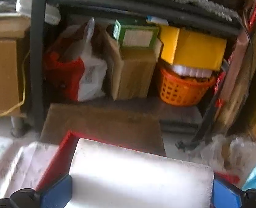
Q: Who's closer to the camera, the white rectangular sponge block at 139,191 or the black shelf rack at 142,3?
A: white rectangular sponge block
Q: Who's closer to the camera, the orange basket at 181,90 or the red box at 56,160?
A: red box
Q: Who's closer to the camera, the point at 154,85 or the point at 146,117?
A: point at 146,117
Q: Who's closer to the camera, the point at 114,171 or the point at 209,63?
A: point at 114,171
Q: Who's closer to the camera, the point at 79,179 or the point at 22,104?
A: point at 79,179
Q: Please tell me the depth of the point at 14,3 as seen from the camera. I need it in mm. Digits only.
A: 624
